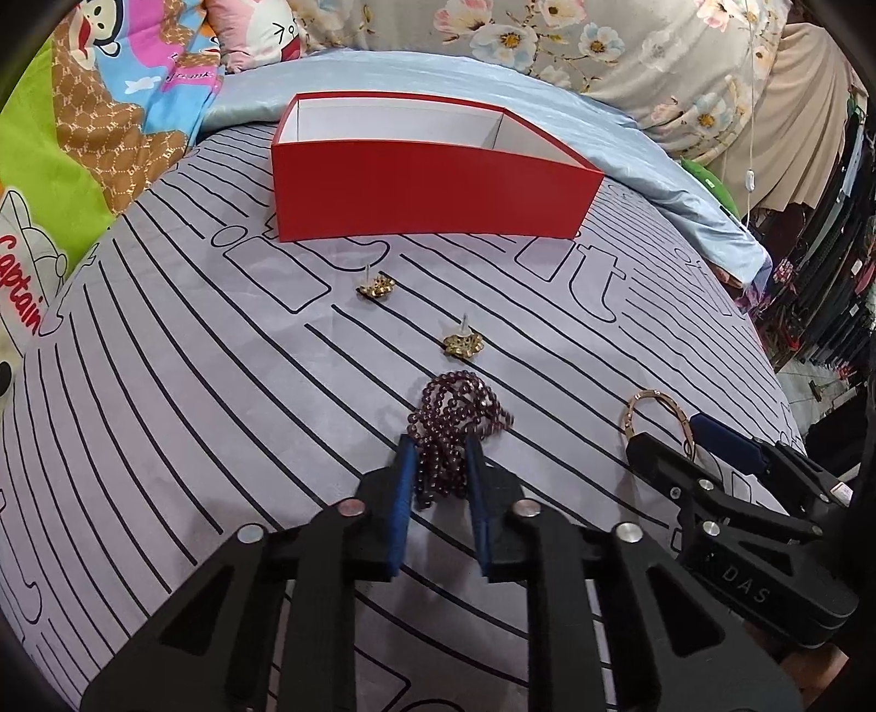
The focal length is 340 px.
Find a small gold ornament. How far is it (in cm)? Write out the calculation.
Location: (466, 342)
Edges: (444, 352), (473, 331)
Size in pixels = √((473 - 444)² + (352 - 331)²) = 36 px
True size ≈ 1.8 cm
Depth = focal length × true size / size in pixels = 340 × 1.8 / 36 = 17.0 cm
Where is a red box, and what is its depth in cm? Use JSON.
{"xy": [360, 161], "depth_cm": 15.9}
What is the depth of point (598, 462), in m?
0.141
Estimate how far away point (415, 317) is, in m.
0.172
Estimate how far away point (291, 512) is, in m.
0.105
